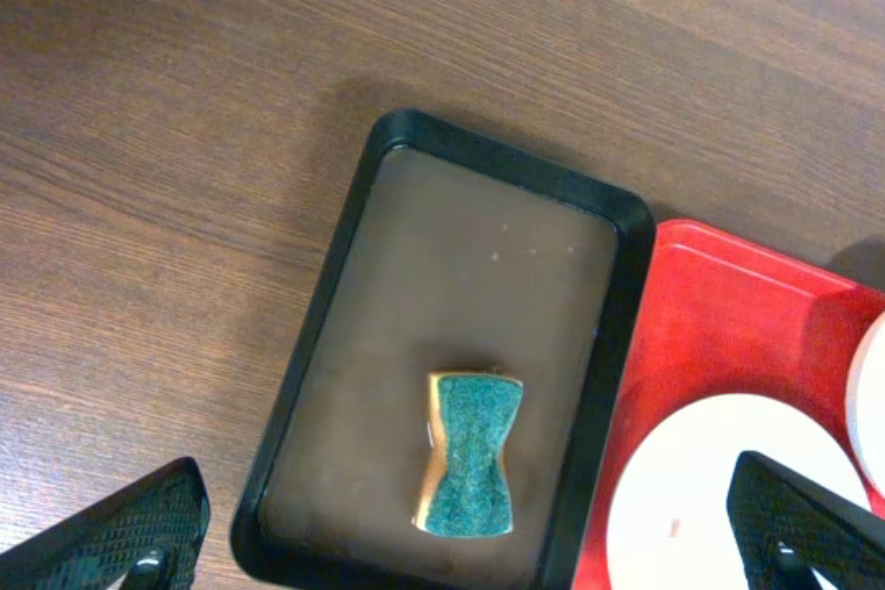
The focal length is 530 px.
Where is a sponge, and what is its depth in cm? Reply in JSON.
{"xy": [476, 399], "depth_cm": 30.9}
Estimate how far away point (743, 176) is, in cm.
40.4
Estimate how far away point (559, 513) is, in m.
0.33
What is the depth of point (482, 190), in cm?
35.6
